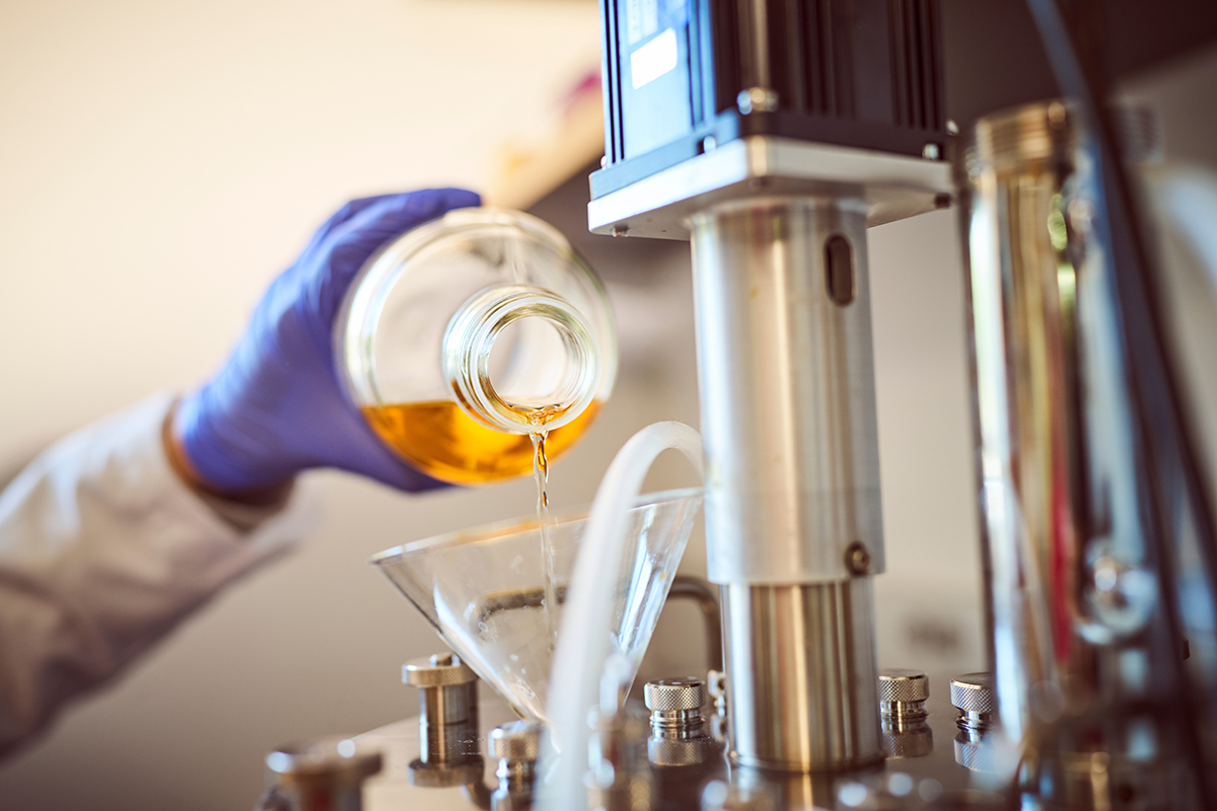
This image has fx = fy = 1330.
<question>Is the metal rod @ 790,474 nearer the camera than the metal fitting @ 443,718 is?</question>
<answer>yes</answer>
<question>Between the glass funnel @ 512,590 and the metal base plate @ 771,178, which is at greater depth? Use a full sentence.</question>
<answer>Of the glass funnel @ 512,590 and the metal base plate @ 771,178, the one with the larger depth is the glass funnel.</answer>
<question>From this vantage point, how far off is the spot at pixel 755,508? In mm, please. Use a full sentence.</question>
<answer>The z-distance from the camera to the spot at pixel 755,508 is 340 millimetres.</answer>
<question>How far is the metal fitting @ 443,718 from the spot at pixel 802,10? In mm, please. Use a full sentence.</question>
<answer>The Euclidean distance from the metal fitting @ 443,718 to the spot at pixel 802,10 measures 242 millimetres.</answer>
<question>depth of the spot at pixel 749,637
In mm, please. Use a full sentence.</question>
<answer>The spot at pixel 749,637 has a depth from the camera of 345 millimetres.</answer>
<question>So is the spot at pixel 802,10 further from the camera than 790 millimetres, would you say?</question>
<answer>no</answer>
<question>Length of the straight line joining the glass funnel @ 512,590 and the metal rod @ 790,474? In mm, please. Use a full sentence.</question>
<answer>The distance from the glass funnel @ 512,590 to the metal rod @ 790,474 is 93 millimetres.</answer>
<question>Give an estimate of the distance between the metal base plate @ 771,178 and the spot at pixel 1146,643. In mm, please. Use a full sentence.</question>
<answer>Measured point to point, the metal base plate @ 771,178 and the spot at pixel 1146,643 are 139 millimetres apart.</answer>
